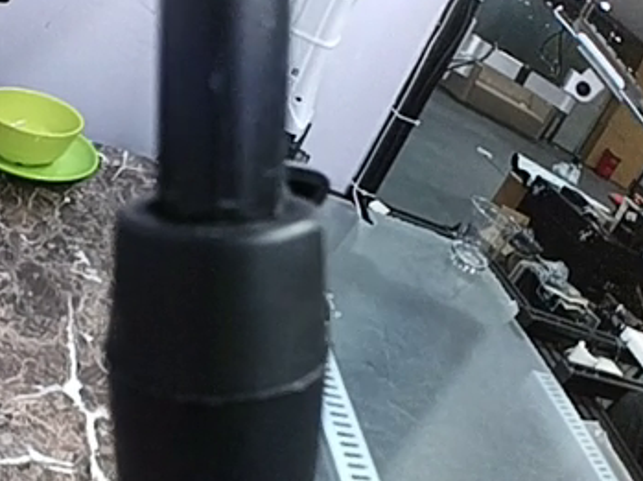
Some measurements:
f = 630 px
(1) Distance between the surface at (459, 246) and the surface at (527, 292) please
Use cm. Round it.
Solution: 251 cm.
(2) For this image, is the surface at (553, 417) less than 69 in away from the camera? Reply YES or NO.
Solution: YES.
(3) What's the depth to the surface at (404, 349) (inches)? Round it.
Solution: 26 in.
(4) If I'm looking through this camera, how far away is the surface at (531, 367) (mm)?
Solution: 793 mm.
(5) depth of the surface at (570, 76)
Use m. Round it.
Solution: 0.89 m.
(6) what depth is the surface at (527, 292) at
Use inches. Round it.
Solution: 130 in.
